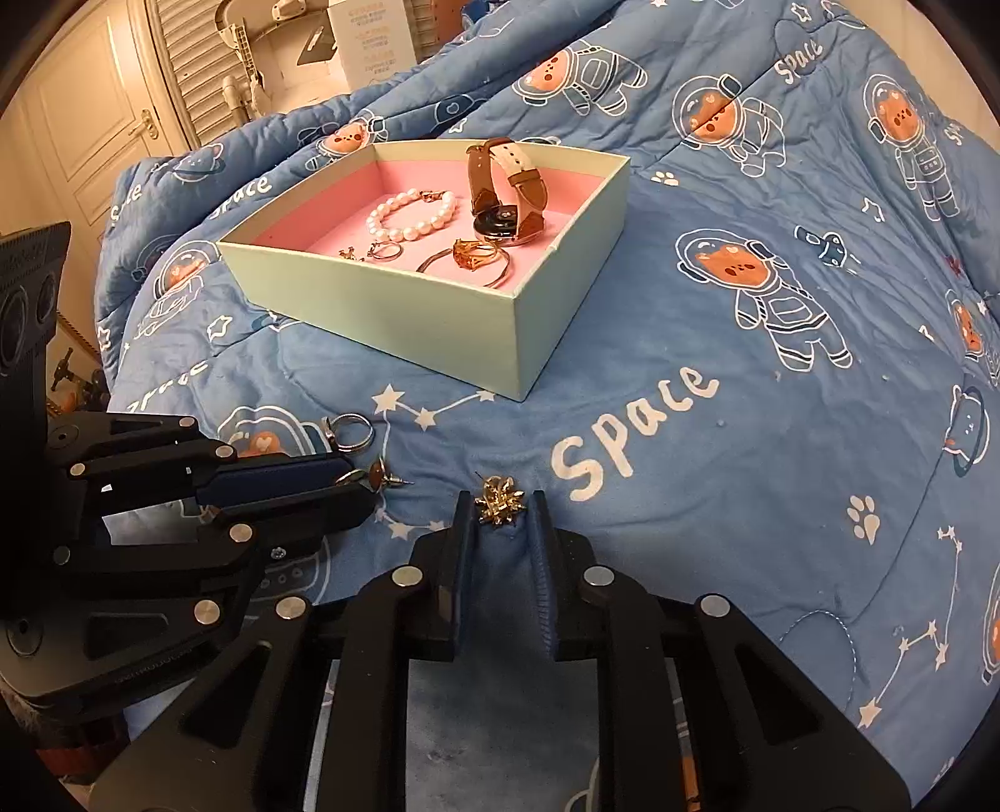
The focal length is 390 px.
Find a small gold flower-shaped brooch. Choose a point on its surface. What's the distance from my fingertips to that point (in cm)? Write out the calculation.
Where the fingertips would meet: at (502, 509), depth ≈ 12.9 cm
Small gold flower-shaped brooch: at (498, 500), depth ≈ 12.0 cm
Ahead = object depth − fingertip depth = 12.0 − 12.9 = -0.9 cm
Right of the fingertips ≈ -0.1 cm
Down from the fingertips ≈ -0.6 cm
Distance = √(ahead² + right² + down²) = √((-0.9)² + (-0.1)² + (-0.6)²) = 1.1 cm
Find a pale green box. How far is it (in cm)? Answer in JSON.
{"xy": [400, 312], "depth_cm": 13.5}
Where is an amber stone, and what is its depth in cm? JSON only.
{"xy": [472, 256], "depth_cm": 19.6}
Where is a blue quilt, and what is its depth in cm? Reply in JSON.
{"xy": [719, 325], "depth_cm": 15.4}
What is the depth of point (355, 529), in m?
0.12
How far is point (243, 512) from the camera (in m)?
0.09
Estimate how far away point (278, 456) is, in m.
0.12
